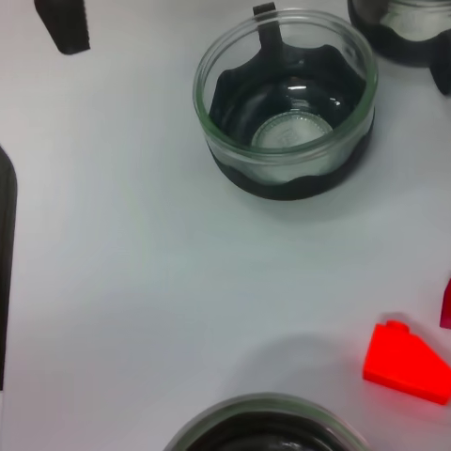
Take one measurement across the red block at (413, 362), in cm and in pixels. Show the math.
True size: about 2.1 cm
Endpoints: (403, 392), (421, 339)
Apparent size = sqrt((421 - 403)^2 + (392 - 339)^2) = 56 px
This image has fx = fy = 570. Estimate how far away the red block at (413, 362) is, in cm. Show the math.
Distance from the camera = focal length * true size / apparent size = 570 * 2.1 / 56 = 21.4 cm
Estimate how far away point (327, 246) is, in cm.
25.2
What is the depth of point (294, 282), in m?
0.248
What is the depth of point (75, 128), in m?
0.310
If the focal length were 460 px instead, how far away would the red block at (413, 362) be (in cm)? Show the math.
Distance from the camera = focal length * true size / apparent size = 460 * 2.1 / 56 = 17.2 cm
